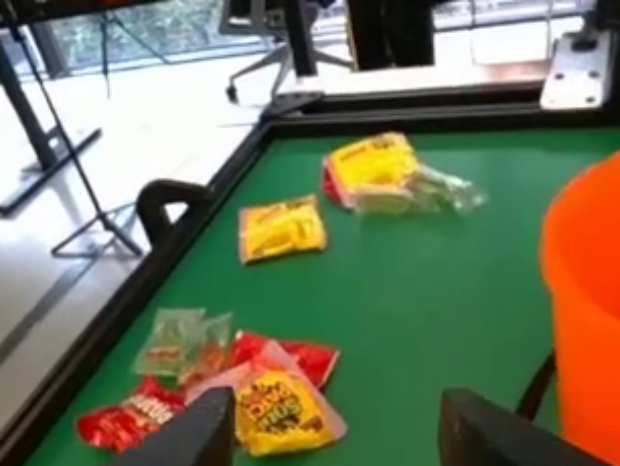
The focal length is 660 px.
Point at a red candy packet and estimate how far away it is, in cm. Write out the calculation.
Location: (116, 428)
Endpoints: (88, 443), (175, 391)
Span in pixels = sqrt((175 - 88)**2 + (443 - 391)**2) = 101 px
True span ~ 6.4 cm
Depth = focal length * true span / span in pixels = 660 * 6.4 / 101 = 41.8 cm
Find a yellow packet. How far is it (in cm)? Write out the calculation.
Location: (282, 227)
Endpoints: (239, 235), (321, 221)
Span in pixels = sqrt((321 - 239)**2 + (235 - 221)**2) = 83 px
True span ~ 7.2 cm
Depth = focal length * true span / span in pixels = 660 * 7.2 / 83 = 57.3 cm
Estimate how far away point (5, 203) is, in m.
2.858
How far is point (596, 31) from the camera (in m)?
0.686
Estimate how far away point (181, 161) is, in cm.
282.3
